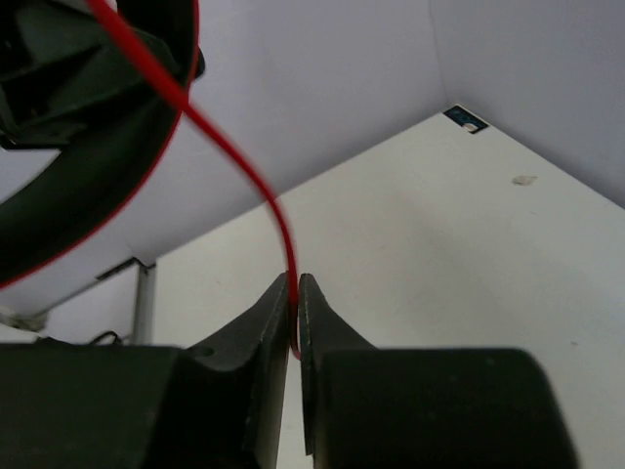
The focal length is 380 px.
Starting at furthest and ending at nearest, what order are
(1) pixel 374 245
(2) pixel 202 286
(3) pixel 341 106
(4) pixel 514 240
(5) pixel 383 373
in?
(3) pixel 341 106, (2) pixel 202 286, (1) pixel 374 245, (4) pixel 514 240, (5) pixel 383 373

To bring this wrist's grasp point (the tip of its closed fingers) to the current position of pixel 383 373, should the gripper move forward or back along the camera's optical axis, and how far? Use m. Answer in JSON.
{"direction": "back", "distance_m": 0.116}

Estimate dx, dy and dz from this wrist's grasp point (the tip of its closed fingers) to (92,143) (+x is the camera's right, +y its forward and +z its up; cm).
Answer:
(-8.7, 1.1, 5.8)

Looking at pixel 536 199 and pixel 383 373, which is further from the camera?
pixel 536 199

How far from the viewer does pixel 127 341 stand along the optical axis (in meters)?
0.67

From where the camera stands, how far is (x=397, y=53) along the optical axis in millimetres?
705

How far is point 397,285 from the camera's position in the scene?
0.53m

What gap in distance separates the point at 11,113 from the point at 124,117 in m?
0.05

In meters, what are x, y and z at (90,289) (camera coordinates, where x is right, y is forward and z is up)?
(-0.480, 0.818, -0.107)

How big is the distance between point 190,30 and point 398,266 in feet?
1.50

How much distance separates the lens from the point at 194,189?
76.5cm

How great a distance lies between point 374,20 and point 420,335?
53.4cm

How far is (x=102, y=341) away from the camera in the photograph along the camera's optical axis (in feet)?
2.23

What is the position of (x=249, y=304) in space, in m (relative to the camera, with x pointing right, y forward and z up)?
(-0.102, 0.617, -0.103)

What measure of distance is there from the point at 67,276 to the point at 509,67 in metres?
0.92

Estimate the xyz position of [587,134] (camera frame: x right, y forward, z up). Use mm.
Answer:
(360, 495, 139)

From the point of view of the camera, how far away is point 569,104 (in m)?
0.50

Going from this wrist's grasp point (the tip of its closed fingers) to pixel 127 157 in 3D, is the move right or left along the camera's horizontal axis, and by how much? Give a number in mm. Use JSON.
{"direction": "left", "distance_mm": 71}

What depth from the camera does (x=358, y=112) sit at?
75.7 cm

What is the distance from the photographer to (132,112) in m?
0.16

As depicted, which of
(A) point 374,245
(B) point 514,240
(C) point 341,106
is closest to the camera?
(B) point 514,240

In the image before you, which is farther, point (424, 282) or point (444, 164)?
point (444, 164)

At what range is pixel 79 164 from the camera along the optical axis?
157 mm

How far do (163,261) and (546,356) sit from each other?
2.243ft

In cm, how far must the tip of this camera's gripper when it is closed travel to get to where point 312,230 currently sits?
53.1

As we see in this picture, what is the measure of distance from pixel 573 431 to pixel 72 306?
0.88 meters

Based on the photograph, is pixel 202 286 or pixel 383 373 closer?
pixel 383 373
